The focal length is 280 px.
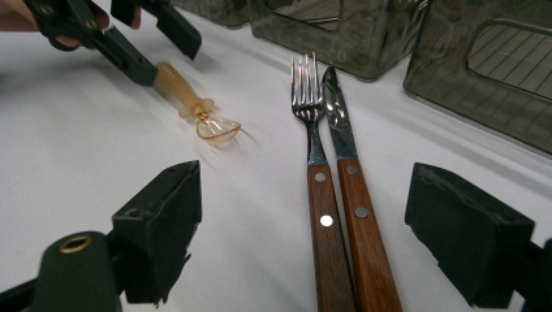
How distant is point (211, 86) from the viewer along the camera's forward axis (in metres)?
0.240

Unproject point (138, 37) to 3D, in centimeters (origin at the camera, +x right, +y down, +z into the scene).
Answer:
(-15.9, -13.9, 32.7)

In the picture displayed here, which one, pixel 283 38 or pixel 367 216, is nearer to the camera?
pixel 367 216

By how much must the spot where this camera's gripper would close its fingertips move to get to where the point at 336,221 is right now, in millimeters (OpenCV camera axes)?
(20, 25, 22)

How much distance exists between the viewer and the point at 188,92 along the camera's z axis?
220 millimetres

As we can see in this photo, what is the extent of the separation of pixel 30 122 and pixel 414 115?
297 mm

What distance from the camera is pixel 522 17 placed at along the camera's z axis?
137 millimetres

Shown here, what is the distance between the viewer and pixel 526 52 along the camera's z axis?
0.751ft

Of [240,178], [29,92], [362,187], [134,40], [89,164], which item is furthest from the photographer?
[134,40]

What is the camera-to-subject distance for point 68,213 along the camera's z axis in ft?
0.537

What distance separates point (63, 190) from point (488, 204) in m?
0.214

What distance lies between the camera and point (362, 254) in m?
0.123

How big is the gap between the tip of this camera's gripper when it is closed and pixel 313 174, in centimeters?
4.5

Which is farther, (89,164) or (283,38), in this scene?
(283,38)

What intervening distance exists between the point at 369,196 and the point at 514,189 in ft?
0.260

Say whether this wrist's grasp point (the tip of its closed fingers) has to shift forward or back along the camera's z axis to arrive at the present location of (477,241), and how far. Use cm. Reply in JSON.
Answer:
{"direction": "back", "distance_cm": 4.5}

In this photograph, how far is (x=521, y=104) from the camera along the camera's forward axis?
15.6cm

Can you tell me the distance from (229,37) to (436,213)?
0.280m

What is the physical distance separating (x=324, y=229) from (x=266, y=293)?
0.126 feet

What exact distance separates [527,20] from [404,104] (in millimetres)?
78

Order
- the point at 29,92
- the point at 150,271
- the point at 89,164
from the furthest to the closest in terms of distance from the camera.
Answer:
the point at 29,92
the point at 89,164
the point at 150,271

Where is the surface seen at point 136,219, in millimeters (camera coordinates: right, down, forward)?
(-30, 14, 61)

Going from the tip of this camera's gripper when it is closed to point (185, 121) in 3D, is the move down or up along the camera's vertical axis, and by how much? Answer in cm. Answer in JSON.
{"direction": "up", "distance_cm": 3.2}

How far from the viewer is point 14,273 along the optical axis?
140 mm

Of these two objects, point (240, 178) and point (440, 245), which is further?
point (240, 178)

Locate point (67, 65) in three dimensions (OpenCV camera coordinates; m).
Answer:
(-0.218, -0.095, 0.294)

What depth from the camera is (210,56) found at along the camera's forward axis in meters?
0.276
